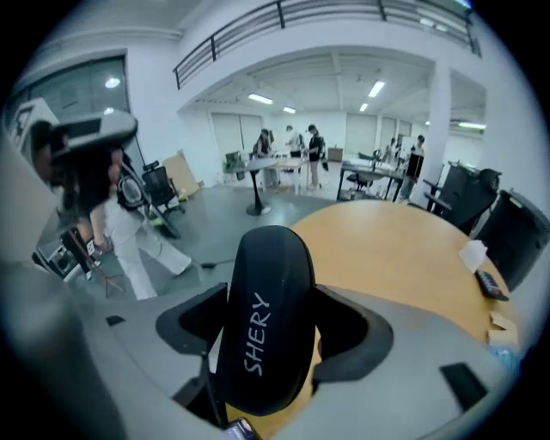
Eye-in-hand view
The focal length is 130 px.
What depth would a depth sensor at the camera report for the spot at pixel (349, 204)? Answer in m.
0.51m
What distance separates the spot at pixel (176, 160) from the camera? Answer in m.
2.62m
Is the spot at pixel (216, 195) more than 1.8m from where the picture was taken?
yes
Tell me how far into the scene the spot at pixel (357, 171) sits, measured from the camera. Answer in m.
1.78m
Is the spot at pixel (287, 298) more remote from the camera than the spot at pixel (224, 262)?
no
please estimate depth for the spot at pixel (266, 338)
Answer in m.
0.07m
